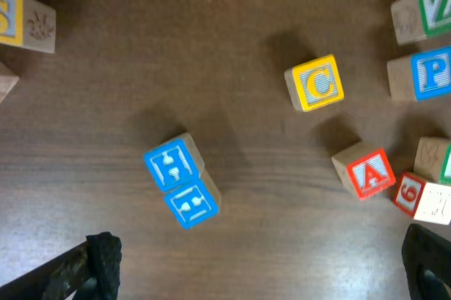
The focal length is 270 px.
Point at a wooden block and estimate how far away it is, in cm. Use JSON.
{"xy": [362, 163], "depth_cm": 19.5}
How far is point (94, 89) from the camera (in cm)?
20.3
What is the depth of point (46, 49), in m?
0.188
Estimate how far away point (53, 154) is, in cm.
21.1
